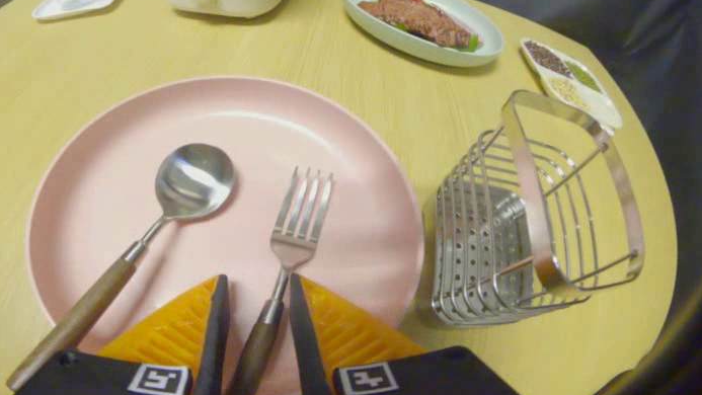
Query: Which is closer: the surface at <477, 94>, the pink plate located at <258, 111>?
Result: the pink plate located at <258, 111>
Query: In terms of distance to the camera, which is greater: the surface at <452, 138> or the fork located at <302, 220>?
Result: the surface at <452, 138>
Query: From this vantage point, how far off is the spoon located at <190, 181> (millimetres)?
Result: 170 mm
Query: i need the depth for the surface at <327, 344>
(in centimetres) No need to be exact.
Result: 10 cm
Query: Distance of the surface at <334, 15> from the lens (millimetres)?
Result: 323 mm
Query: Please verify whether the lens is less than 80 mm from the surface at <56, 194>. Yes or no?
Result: no
